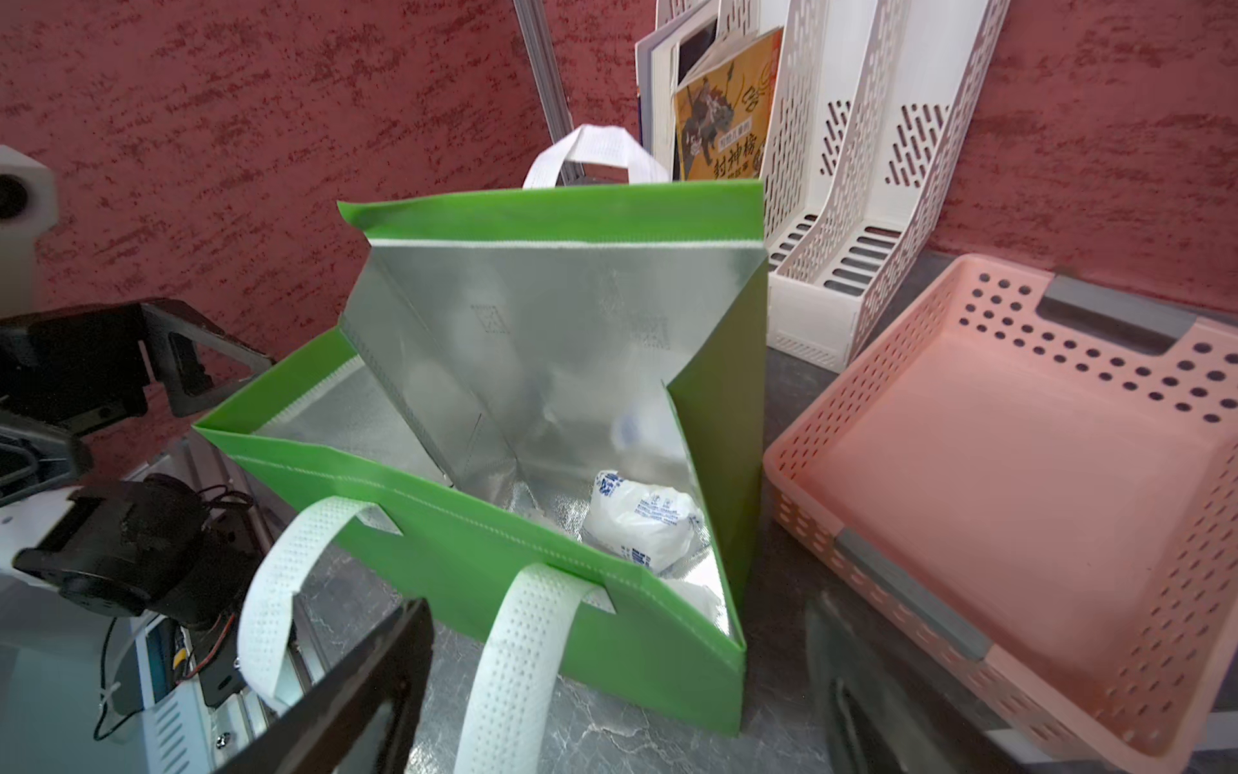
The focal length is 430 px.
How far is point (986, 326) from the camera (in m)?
0.40
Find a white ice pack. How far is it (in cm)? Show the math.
Position in the image: (638, 520)
Edges: (591, 499), (691, 542)
Apparent size = √((691 − 591)² + (542 − 499)²) = 109 px
Actual size ≈ 8.8 cm
Distance = focal length × actual size ÷ apparent size = 430 × 8.8 ÷ 109 = 34.7 cm
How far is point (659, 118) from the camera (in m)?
0.49
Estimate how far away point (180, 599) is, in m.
0.36
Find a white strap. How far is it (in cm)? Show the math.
Position in the image: (522, 654)
Edges: (479, 662), (552, 688)
Apparent size = √((552 − 479)² + (688 − 662)²) = 77 px
Actual size ≈ 2.3 cm
Distance = focal length × actual size ÷ apparent size = 430 × 2.3 ÷ 77 = 12.8 cm
